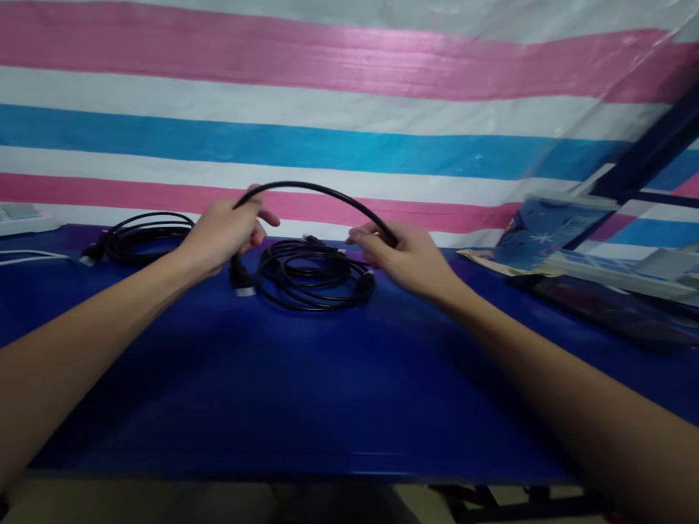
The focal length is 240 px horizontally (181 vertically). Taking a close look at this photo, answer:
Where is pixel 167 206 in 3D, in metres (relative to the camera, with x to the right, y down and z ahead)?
(-0.345, -0.141, 0.386)

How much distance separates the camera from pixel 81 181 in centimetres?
31.9

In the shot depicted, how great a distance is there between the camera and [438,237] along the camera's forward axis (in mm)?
535

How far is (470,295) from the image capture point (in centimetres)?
20.8

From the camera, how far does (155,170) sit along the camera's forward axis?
0.35 meters

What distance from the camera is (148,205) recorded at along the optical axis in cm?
37.9

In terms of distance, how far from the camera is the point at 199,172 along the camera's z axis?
37.3cm

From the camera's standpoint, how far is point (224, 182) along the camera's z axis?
1.252 ft

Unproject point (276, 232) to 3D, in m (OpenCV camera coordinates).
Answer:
(-0.136, -0.073, 0.417)

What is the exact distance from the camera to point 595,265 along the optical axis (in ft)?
1.61

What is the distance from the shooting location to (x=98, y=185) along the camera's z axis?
329 mm
